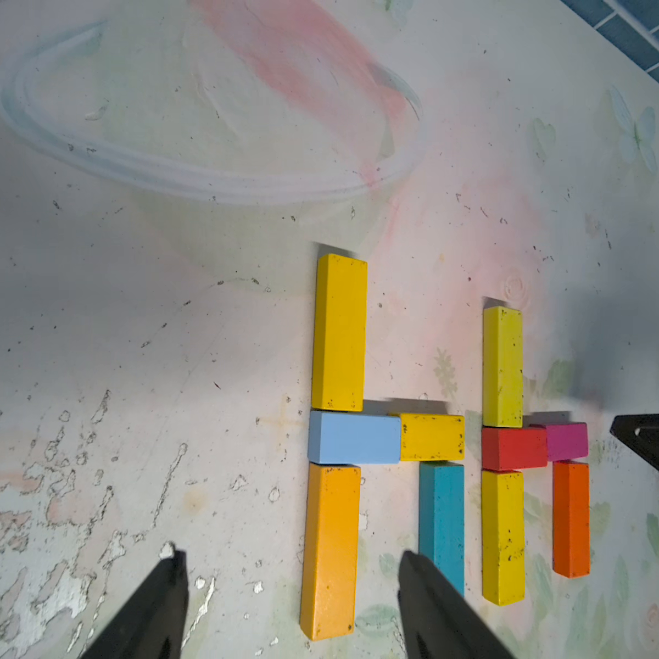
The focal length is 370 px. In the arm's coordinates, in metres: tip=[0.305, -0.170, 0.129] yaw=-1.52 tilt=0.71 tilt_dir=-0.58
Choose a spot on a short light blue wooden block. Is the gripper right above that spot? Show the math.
Short light blue wooden block: pixel (350, 437)
Spot straight below the gripper: (196, 468)
Error right in the image ≈ 0.087 m
Error up in the image ≈ 0.011 m
Image right, in the arm's axes = (cos(yaw), sin(yaw)) = (cos(-1.52), sin(-1.52)) = (0.051, -0.999)
Image up, in the arm's axes = (-sin(yaw), cos(yaw)) = (0.999, 0.051)
Move = error right × image right + error up × image up = 0.087 × (0.051, -0.999) + 0.011 × (0.999, 0.051) = (0.015, -0.086) m
New position = tip + move = (0.305, -0.170) + (0.015, -0.086) = (0.320, -0.256) m
Distance to move = √(0.015² + (-0.086)²) = 0.087 m
Lined up (within 0.02 m)? 0.087 ≥ 0.02, so no
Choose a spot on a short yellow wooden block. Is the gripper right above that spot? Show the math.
Short yellow wooden block: pixel (339, 358)
Spot straight below the gripper: (196, 468)
Error right in the image ≈ 0.080 m
Error up in the image ≈ 0.056 m
Image right, in the arm's axes = (cos(yaw), sin(yaw)) = (cos(-1.52), sin(-1.52)) = (0.051, -0.999)
Image up, in the arm's axes = (-sin(yaw), cos(yaw)) = (0.999, 0.051)
Move = error right × image right + error up × image up = 0.080 × (0.051, -0.999) + 0.056 × (0.999, 0.051) = (0.060, -0.077) m
New position = tip + move = (0.305, -0.170) + (0.060, -0.077) = (0.365, -0.247) m
Distance to move = √(0.060² + (-0.077)²) = 0.098 m
Lined up (within 0.02 m)? 0.098 ≥ 0.02, so no
